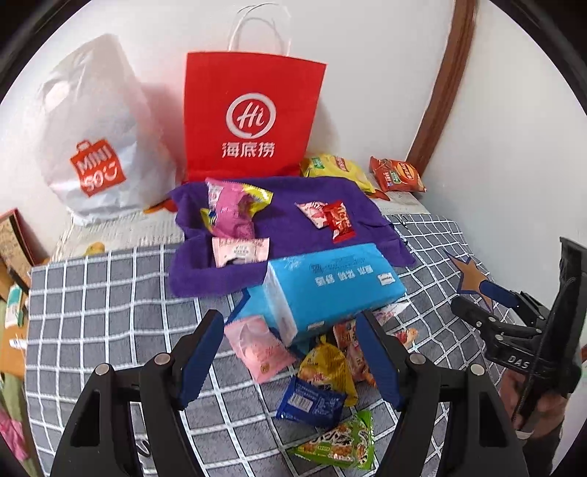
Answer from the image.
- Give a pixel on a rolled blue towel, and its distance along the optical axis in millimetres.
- I don't see a rolled blue towel.
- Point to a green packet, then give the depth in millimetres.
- <341, 440>, 139 millimetres
